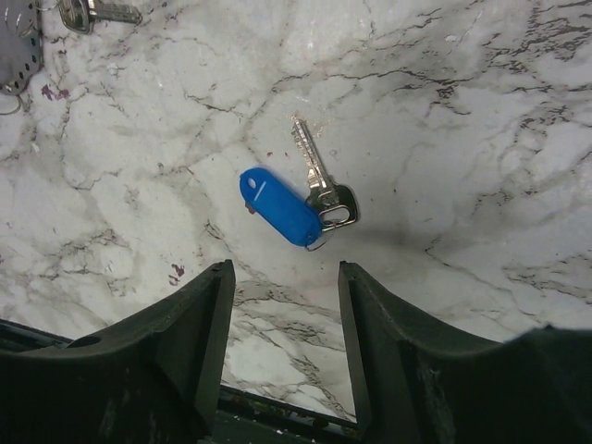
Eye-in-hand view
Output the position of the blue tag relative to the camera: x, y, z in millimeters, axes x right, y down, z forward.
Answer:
(-17, -16, 180)
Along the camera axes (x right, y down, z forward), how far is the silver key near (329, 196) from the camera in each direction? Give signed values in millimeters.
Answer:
(14, -13, 168)
